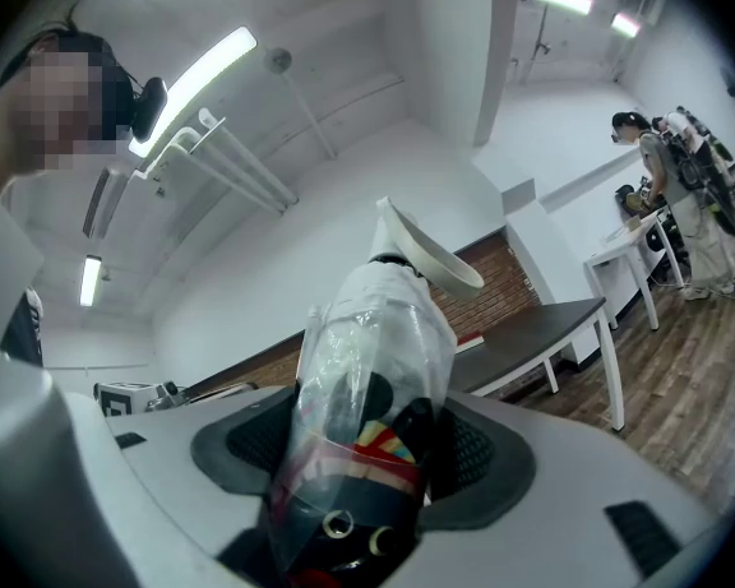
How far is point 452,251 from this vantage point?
5.119 ft

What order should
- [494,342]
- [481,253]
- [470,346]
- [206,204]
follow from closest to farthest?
[494,342], [470,346], [481,253], [206,204]

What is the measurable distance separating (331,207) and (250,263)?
1.17 metres

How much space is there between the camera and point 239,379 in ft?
6.94

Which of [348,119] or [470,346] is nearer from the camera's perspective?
[470,346]

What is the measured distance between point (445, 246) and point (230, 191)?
2397 mm

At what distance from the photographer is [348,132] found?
1.82 meters

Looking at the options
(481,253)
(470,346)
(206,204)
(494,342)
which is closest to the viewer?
(494,342)

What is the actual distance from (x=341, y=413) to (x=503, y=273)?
1953 millimetres

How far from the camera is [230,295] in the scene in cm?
210.9

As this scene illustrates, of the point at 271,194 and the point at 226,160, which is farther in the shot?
the point at 271,194

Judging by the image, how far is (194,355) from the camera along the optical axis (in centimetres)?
220.3

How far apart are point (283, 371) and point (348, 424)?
7.446ft

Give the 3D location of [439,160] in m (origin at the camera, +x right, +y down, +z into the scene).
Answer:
(0.740, -1.362, 1.679)

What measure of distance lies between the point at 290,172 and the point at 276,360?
2221 mm

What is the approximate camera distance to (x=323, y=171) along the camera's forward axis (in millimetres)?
2021

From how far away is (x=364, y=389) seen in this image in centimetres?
5.9

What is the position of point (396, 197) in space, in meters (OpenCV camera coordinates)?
(0.281, -0.938, 1.747)

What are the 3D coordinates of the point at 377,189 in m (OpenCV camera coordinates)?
(0.101, -1.057, 1.811)

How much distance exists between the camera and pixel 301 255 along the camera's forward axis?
191.8cm

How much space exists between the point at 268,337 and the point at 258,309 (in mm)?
343

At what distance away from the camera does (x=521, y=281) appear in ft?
4.92

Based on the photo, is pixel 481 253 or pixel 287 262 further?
pixel 287 262
